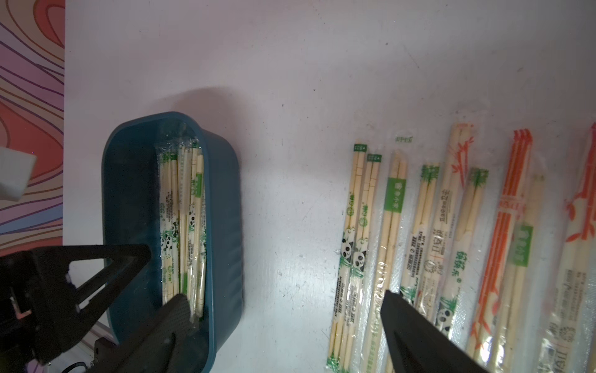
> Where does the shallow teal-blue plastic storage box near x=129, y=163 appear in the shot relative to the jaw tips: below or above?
above
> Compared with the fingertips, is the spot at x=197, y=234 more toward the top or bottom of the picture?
top
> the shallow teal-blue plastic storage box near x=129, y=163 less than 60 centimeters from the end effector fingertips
yes
